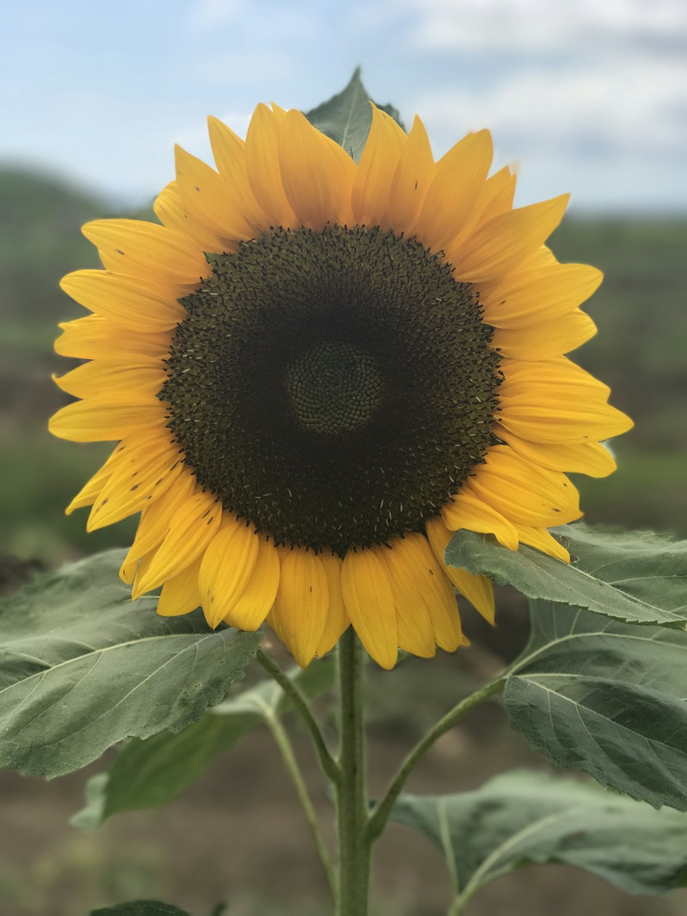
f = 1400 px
- distance from camera to pixel column 202, row 582 (centimeters): 42.7
- the large broad leaf at pixel column 189, row 750 vs the yellow petal at pixel column 557, row 404 closest: yellow petal
- depth of pixel column 286, row 233 (centimeters): 42.6
- the yellow petal at pixel column 557, row 404 to pixel column 414, row 299 dist (centimeters): 5.4
